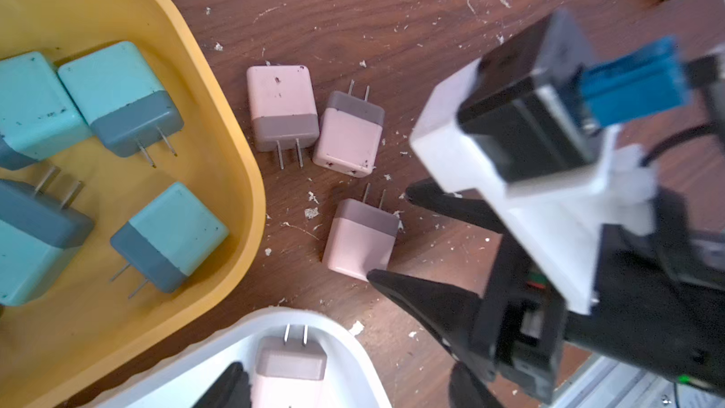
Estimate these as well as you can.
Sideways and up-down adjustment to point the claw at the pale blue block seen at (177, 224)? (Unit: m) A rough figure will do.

0.09 m left, then 0.00 m up.

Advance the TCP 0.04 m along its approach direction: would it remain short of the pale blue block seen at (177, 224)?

Yes.

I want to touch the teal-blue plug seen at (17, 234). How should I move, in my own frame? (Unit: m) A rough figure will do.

0.15 m left, then 0.01 m up, then 0.06 m forward.

